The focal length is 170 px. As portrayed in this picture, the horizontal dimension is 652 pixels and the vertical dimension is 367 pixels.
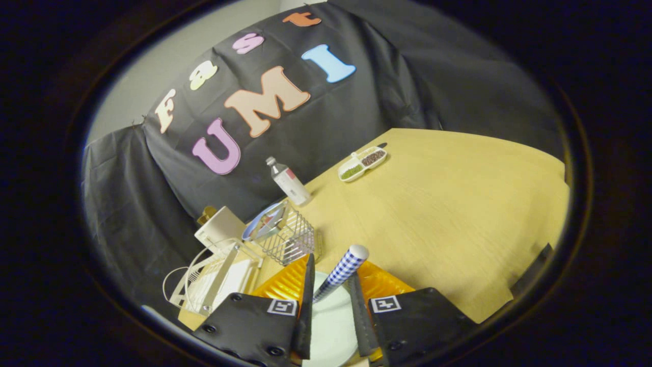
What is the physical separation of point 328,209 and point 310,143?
1.712ft

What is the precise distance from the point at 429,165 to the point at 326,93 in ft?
2.142

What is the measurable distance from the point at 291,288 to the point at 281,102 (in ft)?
2.817

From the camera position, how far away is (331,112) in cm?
71.7

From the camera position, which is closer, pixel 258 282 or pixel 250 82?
pixel 258 282

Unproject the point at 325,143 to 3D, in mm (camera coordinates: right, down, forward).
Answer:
(-24, -262, 788)

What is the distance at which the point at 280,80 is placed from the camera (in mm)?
633

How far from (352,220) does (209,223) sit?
1.697 feet

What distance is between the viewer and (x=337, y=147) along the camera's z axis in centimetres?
79.1

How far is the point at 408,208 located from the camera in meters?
0.233

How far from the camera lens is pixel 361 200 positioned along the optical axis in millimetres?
336

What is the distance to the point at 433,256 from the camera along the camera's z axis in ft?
0.468

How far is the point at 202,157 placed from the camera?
75.7 centimetres

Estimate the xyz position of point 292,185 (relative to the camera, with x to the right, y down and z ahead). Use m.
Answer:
(-0.115, -0.017, 0.489)

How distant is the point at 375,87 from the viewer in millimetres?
620

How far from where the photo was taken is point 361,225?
270 mm

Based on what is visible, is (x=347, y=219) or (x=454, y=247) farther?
(x=347, y=219)

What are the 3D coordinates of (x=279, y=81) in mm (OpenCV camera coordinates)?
(-254, -626, 635)

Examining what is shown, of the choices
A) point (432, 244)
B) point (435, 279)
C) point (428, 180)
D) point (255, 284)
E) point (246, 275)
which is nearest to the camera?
point (435, 279)

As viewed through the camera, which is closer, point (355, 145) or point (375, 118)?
point (375, 118)

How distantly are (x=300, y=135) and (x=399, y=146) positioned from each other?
0.502 meters

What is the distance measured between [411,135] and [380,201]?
1.070ft

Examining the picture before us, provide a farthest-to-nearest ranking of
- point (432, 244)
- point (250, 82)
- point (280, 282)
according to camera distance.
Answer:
point (250, 82) → point (432, 244) → point (280, 282)
